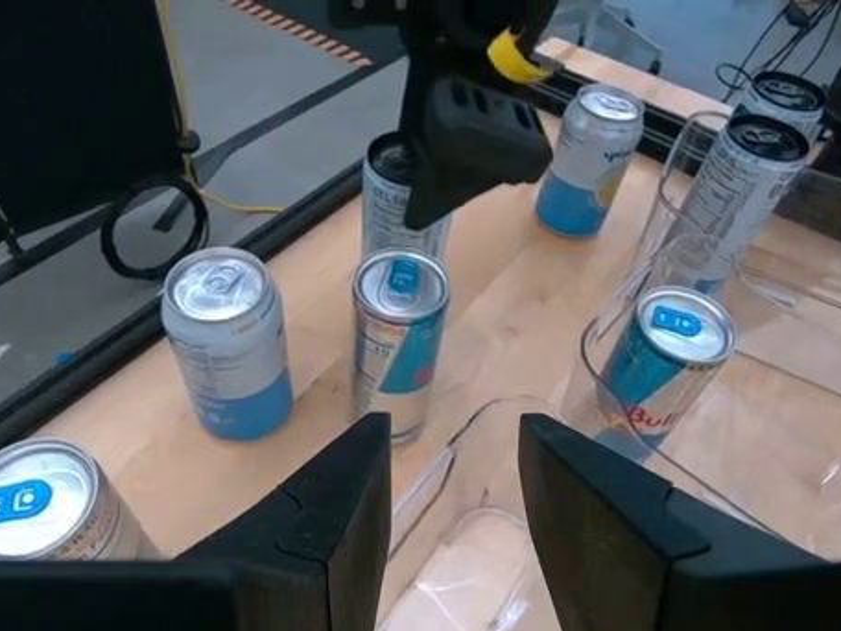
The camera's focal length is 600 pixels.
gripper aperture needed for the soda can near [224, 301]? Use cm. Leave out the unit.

6.1

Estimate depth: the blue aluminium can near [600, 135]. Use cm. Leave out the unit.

47.5

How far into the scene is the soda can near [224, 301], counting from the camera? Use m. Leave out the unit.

0.315

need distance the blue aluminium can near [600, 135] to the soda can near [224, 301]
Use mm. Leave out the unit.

329

